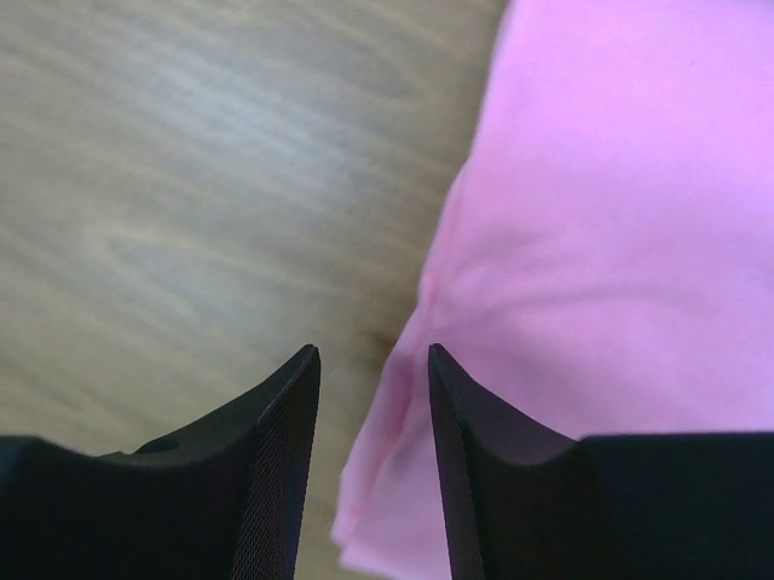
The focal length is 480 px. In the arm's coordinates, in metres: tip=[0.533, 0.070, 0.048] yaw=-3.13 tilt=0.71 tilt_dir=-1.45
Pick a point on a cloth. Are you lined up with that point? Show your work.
Cloth: pixel (598, 283)
Going straight down, the gripper lands at: (383, 332)
Error right in the picture ≈ 0.071 m
Error up in the picture ≈ 0.020 m
Picture right, in the arm's axes = (cos(yaw), sin(yaw)) = (cos(-3.13), sin(-3.13)) = (-1.000, -0.012)
Picture up, in the arm's axes = (-sin(yaw), cos(yaw)) = (0.012, -1.000)
Move = error right × picture right + error up × picture up = 0.071 × (-1.000, -0.012) + 0.020 × (0.012, -1.000) = (-0.071, -0.021) m
Goal = tip + move = (0.533, 0.070) + (-0.071, -0.021) = (0.462, 0.049) m
Length of the move = √((-0.071)² + (-0.021)²) = 0.074 m
Lined up (within 0.02 m)? 0.074 ≥ 0.02, so no
